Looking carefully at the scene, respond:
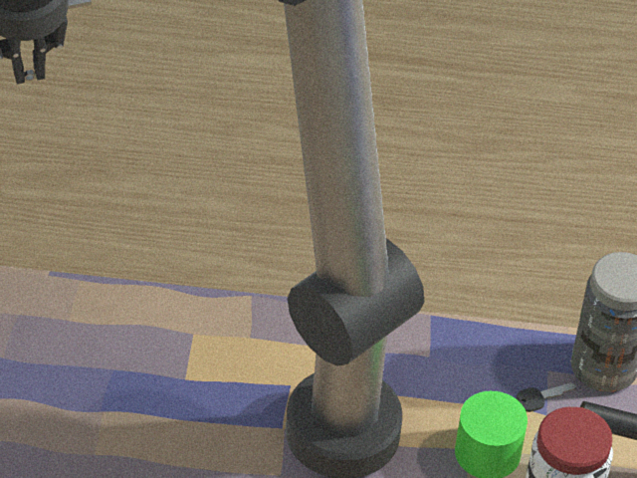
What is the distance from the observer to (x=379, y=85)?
330.0 centimetres

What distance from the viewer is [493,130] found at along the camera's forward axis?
3.26 m

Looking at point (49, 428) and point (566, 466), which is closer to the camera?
point (566, 466)

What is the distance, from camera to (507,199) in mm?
3179

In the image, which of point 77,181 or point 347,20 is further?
point 77,181

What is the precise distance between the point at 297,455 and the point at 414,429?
4.27 inches

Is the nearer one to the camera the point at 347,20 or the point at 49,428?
the point at 347,20

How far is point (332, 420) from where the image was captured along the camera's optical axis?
2094mm

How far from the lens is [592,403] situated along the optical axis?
2.10 m

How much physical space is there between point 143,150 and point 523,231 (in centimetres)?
49.4

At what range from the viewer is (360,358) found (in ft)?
6.65

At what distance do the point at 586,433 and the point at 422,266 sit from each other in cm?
109.9

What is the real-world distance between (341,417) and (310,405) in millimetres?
49

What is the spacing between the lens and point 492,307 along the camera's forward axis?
3.06 m

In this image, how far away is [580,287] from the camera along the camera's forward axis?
10.140ft

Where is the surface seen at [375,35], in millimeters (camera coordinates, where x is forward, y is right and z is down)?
(3361, 77, -273)

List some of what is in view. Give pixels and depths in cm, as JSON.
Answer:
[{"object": "jar", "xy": [571, 445], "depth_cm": 200.2}, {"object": "cylinder", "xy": [491, 434], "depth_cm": 209.9}]

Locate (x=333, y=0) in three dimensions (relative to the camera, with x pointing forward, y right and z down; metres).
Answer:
(1.791, 0.011, -0.170)
